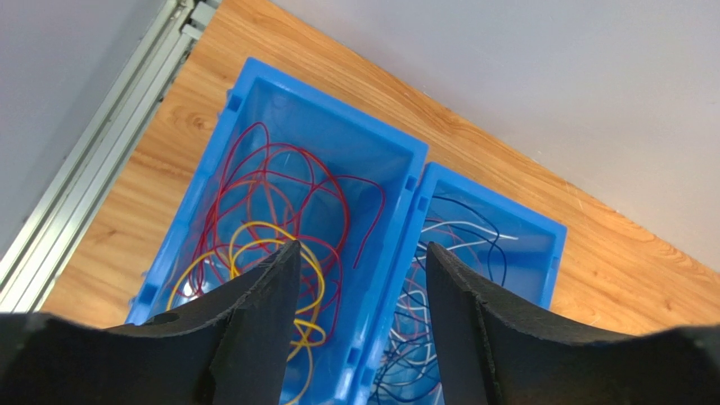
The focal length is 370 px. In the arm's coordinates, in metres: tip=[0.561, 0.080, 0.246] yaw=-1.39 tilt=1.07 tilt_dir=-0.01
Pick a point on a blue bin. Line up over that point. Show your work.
Blue bin: pixel (358, 145)
Going straight down, the gripper lands at: (288, 259)
Gap right in the image ≈ 0.044 m
Gap up in the image ≈ 0.097 m
Image right, in the arm's axes = (cos(yaw), sin(yaw)) = (cos(-1.39), sin(-1.39)) = (0.180, -0.984)
Image up, in the arm's axes = (-sin(yaw), cos(yaw)) = (0.984, 0.180)
Move = gap right × image right + gap up × image up = 0.044 × (0.180, -0.984) + 0.097 × (0.984, 0.180) = (0.103, -0.026) m
New position = tip + move = (0.561, 0.080) + (0.103, -0.026) = (0.664, 0.054) m
Distance to move = √(0.103² + (-0.026)²) = 0.106 m
Lined up before moving (within 0.02 m)? 0.106 ≥ 0.02, so no
